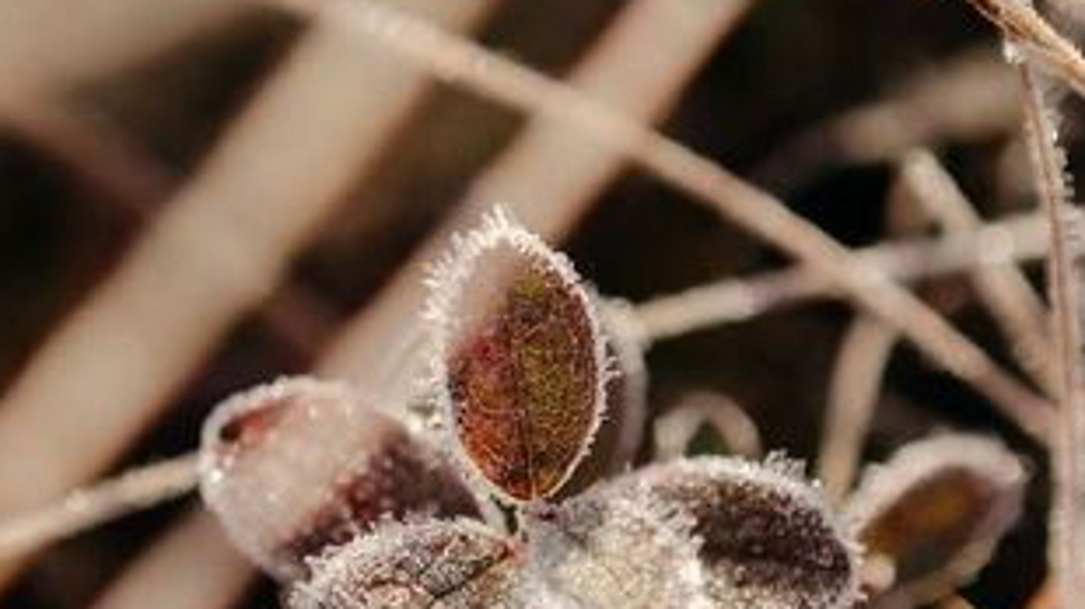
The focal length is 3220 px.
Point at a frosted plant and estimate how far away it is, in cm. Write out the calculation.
Location: (519, 453)
Edge pixels: (204, 488), (848, 537)
Span in pixels = sqrt((848 - 204)^2 + (537 - 488)^2) = 646 px
Actual span: about 2.2 cm
Distance = focal length * actual span / span in pixels = 3220 * 2.2 / 646 = 11.0 cm
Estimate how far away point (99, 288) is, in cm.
14.4
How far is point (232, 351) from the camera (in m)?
0.143
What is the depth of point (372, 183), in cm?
14.4
